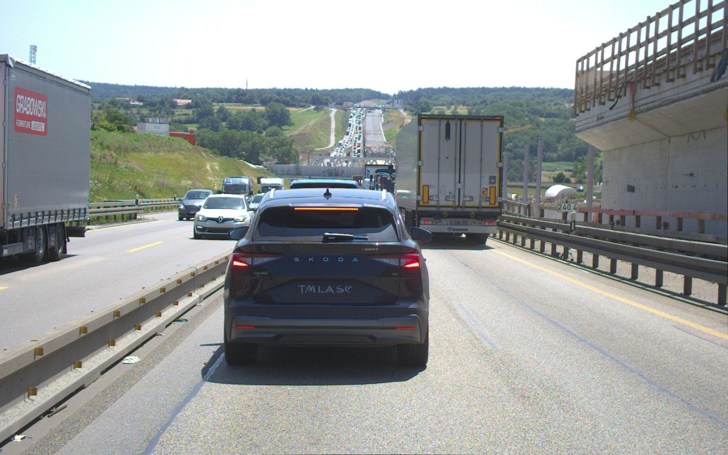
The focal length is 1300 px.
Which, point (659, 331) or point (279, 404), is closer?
point (279, 404)

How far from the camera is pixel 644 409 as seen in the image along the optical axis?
9.72 meters

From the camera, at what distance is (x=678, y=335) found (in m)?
14.9

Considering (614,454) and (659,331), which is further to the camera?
(659,331)

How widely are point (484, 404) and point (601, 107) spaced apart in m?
37.0

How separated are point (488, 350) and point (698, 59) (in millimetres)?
21058

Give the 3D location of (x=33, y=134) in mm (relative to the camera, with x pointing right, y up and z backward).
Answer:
(-6255, 1684, -24739)

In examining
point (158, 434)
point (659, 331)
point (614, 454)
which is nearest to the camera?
point (614, 454)

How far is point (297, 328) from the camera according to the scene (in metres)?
10.4

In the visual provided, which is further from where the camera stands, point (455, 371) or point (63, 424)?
point (455, 371)

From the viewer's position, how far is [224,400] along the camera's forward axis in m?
9.76

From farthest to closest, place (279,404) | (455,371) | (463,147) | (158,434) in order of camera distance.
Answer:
1. (463,147)
2. (455,371)
3. (279,404)
4. (158,434)

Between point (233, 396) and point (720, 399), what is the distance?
3744 mm

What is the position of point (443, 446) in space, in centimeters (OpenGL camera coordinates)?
(50, -137, -803)

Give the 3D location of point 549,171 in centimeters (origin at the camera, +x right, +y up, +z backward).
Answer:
(993, 267, -6850)

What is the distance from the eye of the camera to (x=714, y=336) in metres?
15.0

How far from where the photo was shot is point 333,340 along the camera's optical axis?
408 inches

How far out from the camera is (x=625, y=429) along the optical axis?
8734 mm

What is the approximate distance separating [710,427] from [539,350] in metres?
4.37

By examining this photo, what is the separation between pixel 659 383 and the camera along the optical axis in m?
10.7

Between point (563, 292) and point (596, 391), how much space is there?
38.0ft

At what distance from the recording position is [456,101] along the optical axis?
3901 cm

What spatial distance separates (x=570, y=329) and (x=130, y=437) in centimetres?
816
